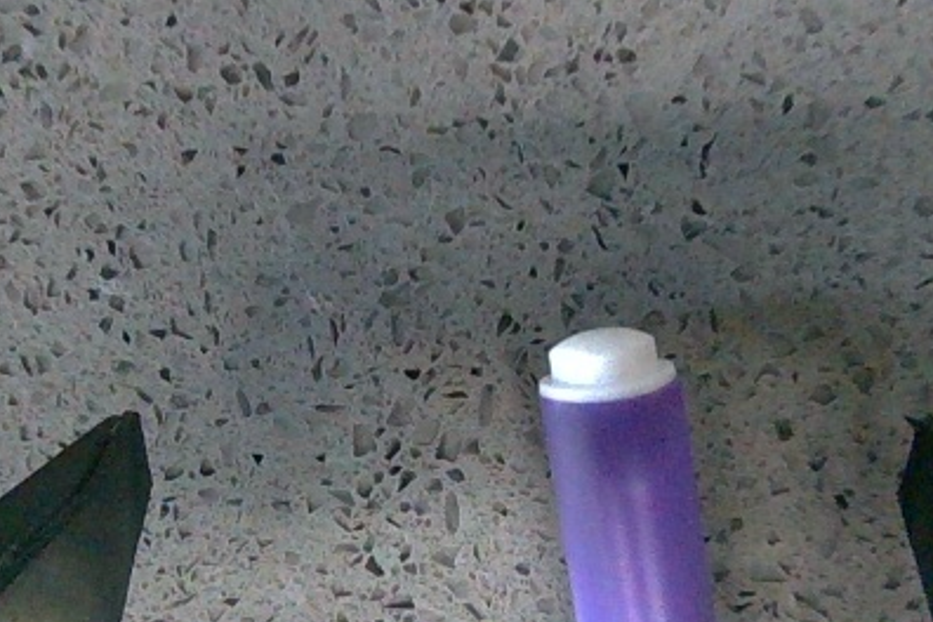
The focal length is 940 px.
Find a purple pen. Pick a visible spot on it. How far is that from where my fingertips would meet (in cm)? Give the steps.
Where the fingertips would meet: pixel (510, 454), depth: about 10.2 cm
Purple pen: pixel (609, 396), depth: about 10.0 cm
Forward = object depth - fingertip depth = 10.0 - 10.2 = -0.2 cm
Right of the fingertips: about 1.0 cm
Down from the fingertips: about -0.6 cm
Distance = sqrt(forward^2 + right^2 + down^2) = sqrt((-0.2)^2 + 1.0^2 + (-0.6)^2) = 1.2 cm
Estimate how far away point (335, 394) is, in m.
0.11
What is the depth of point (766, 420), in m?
0.11
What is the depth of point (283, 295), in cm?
11.2
